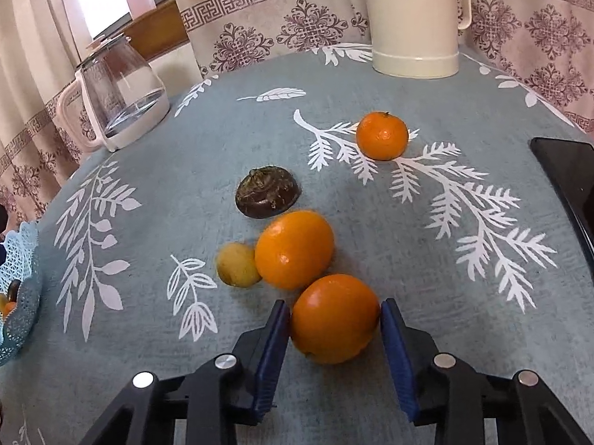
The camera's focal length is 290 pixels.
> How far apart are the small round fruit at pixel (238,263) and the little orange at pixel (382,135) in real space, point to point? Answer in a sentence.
The vector from the small round fruit at pixel (238,263) to the little orange at pixel (382,135) has a length of 13.2 cm.
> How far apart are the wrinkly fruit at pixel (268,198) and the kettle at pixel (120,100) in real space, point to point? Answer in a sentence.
The vector from the wrinkly fruit at pixel (268,198) to the kettle at pixel (120,100) has a length of 43.5 cm.
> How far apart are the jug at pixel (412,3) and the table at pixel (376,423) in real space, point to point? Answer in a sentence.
The vector from the jug at pixel (412,3) to the table at pixel (376,423) has a length of 38.7 cm.
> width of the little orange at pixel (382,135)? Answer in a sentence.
Edge to edge, the little orange at pixel (382,135) spans 4.0 cm.
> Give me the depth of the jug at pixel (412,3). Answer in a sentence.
Looking through the camera, the jug at pixel (412,3) is about 24.5 cm away.
